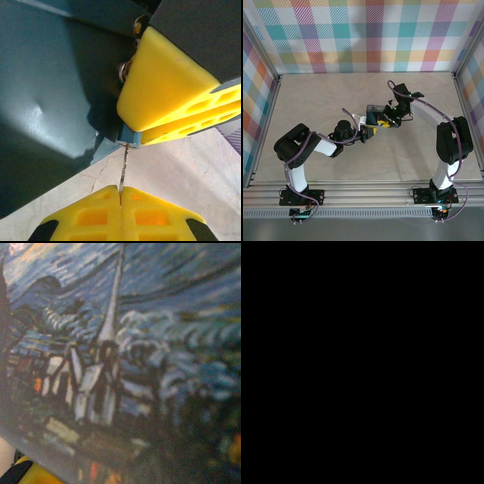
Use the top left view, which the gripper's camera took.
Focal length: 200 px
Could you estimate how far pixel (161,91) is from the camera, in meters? 0.074 m
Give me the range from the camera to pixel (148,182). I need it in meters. 0.246 m
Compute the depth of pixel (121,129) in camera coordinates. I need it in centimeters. 9.1 cm
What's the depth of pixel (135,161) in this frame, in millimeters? 253 mm
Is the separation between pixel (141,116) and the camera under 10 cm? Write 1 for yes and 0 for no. 1
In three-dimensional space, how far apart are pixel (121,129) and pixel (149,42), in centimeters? 3.8 cm
